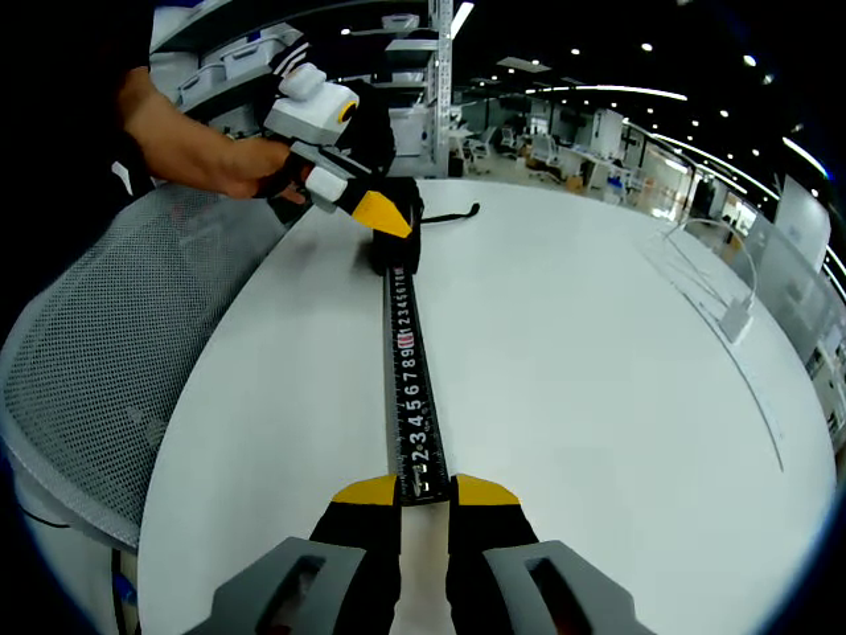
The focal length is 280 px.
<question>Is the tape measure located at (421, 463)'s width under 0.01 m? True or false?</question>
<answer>false</answer>
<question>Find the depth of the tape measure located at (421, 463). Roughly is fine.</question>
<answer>I'd say 12 cm.</answer>
